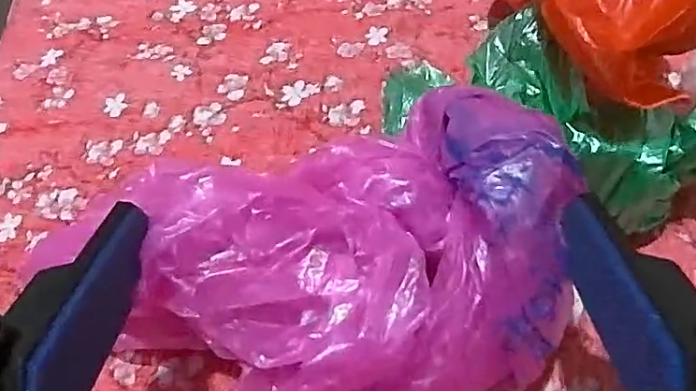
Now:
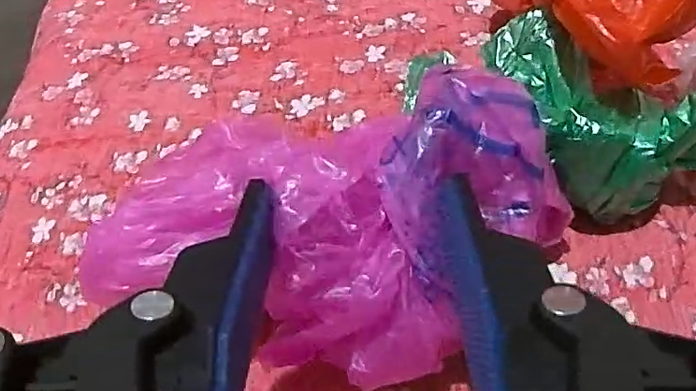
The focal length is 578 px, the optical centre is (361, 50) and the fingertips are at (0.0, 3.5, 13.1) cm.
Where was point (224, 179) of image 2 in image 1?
[203, 187]
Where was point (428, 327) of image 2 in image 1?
[462, 373]
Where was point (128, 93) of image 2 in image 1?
[105, 73]
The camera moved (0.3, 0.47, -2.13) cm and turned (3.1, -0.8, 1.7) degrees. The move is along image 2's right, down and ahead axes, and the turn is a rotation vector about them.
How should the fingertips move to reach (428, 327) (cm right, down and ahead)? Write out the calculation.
Match in image 1: (462, 373)
Lens distortion: too large to triangulate
Depth ≈ 10.9 cm
Right of the camera ≈ 1.4 cm
Down from the camera ≈ 5.7 cm
Offset = (right, down, depth) - fingertips = (1.4, 5.7, 10.9) - (0.0, 3.5, 13.1) = (1.4, 2.2, -2.2) cm
Between the fingers? maybe
